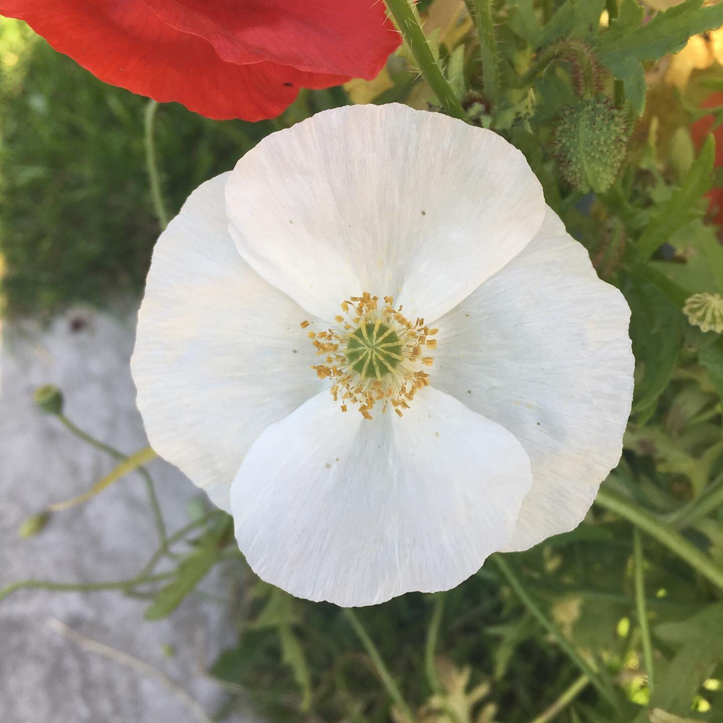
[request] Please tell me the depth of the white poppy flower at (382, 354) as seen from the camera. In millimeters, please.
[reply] Approx. 154 millimeters
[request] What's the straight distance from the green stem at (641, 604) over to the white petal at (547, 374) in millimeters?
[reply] Approx. 55 millimeters
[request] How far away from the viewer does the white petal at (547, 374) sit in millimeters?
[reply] Approx. 144 millimeters
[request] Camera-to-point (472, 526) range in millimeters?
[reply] Approx. 143 millimeters
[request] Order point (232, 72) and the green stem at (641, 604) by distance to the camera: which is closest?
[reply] Point (232, 72)
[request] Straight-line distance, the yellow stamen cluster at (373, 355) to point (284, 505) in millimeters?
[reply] Approx. 27 millimeters
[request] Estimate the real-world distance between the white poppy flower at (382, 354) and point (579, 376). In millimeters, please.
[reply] Approx. 32 millimeters
